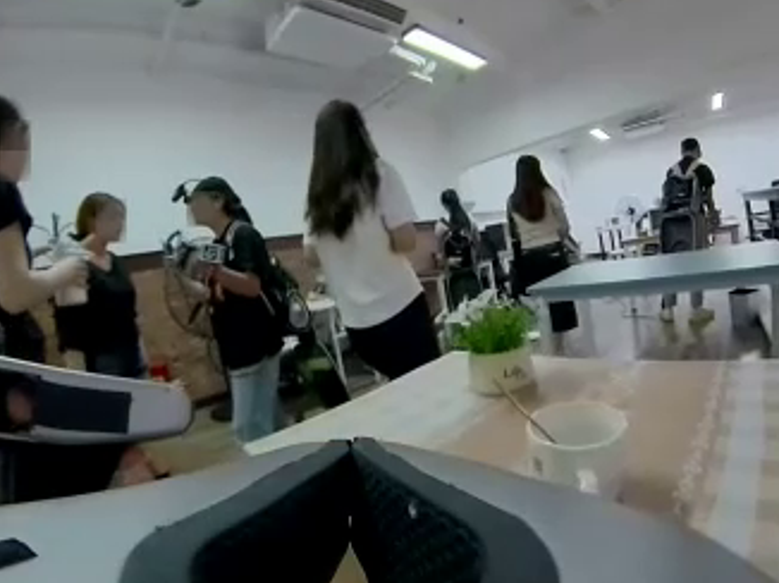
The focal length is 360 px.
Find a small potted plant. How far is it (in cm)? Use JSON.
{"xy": [491, 328], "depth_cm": 59.8}
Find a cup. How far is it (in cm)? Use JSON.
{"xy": [577, 467], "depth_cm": 25.3}
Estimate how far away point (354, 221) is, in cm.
119.2
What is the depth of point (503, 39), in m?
3.665
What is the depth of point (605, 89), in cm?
330.1
